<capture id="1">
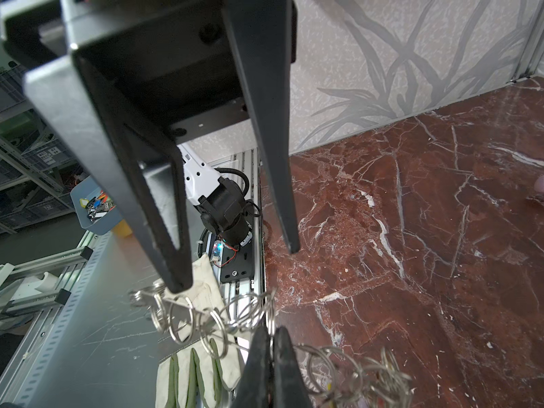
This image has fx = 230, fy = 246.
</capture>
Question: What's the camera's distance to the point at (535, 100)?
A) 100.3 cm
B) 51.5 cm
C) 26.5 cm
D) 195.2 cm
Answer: B

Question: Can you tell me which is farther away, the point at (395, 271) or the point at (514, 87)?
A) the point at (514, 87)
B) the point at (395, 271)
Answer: A

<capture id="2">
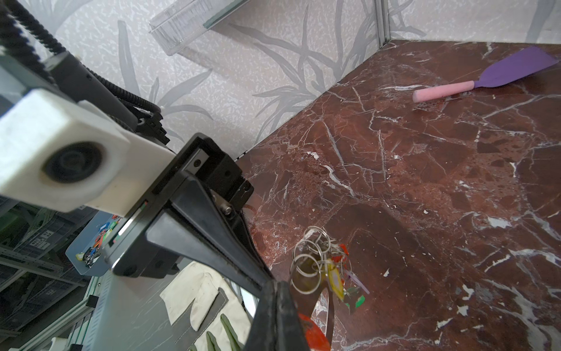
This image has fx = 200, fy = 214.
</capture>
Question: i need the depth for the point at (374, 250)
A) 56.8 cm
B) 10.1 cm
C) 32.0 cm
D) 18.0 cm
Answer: C

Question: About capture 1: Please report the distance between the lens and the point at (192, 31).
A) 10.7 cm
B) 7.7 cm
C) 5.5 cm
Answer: B

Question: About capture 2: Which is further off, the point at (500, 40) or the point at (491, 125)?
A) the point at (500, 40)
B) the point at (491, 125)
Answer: A

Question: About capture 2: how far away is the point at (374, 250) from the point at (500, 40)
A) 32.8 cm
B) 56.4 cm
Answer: B

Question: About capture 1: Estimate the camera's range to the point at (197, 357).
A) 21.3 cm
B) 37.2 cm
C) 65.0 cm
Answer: B

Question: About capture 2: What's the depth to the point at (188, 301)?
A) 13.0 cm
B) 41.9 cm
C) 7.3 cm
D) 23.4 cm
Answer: B

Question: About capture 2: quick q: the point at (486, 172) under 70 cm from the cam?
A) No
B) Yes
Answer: B

